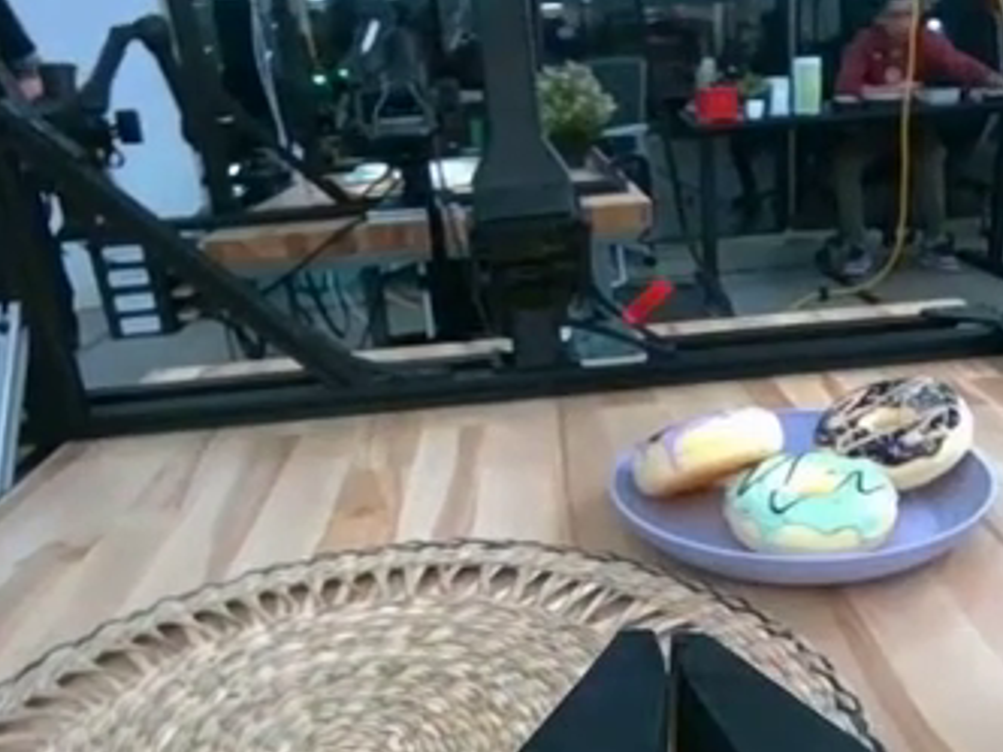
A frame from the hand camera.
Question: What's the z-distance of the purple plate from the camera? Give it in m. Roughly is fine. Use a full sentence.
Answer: Judging by eye, the purple plate is 0.46m from the camera.

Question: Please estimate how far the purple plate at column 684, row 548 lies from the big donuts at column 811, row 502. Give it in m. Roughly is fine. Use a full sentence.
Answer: The purple plate and the big donuts are 0.06m apart.

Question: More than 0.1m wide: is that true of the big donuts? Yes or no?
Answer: No.

